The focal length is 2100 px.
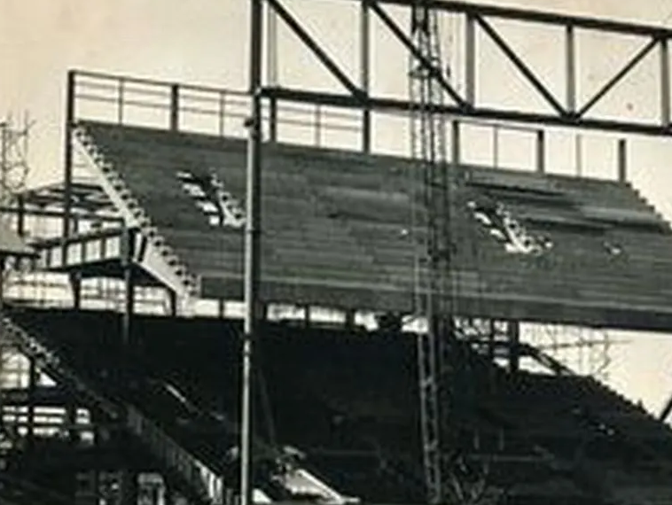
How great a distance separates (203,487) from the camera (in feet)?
251

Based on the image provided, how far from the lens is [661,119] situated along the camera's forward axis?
239 ft

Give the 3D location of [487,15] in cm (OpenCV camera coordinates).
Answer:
(493, -773, 6860)

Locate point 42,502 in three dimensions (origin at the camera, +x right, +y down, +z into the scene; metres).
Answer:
(-10.81, 9.22, 77.16)

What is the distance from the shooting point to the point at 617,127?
234 ft

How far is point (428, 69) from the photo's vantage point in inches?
2789

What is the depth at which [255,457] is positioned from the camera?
78.2 metres

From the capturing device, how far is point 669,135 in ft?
238

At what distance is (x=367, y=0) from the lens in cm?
6773

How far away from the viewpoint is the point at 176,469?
258 feet

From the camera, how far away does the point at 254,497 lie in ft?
247
